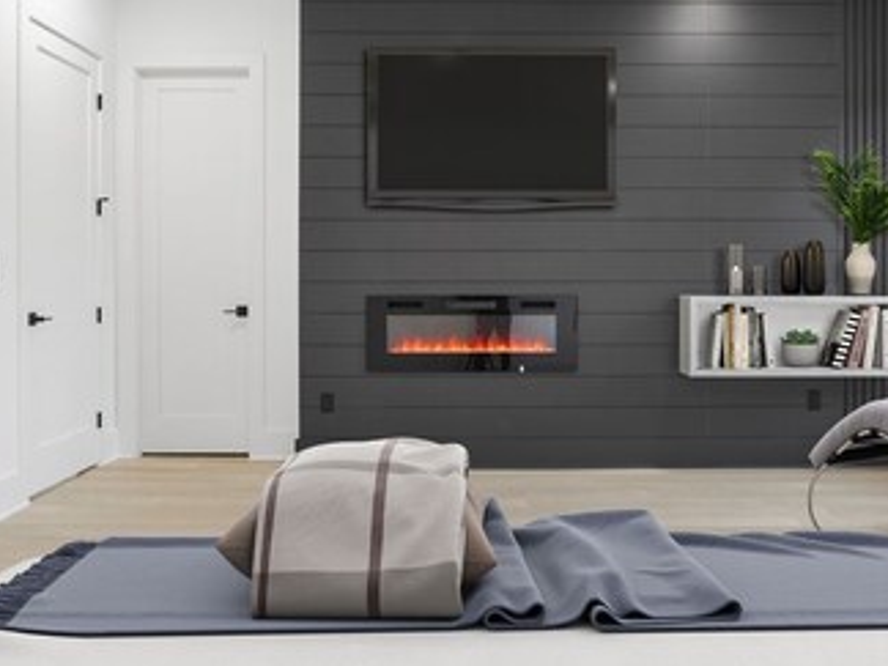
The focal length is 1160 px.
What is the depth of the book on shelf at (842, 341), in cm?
617.6
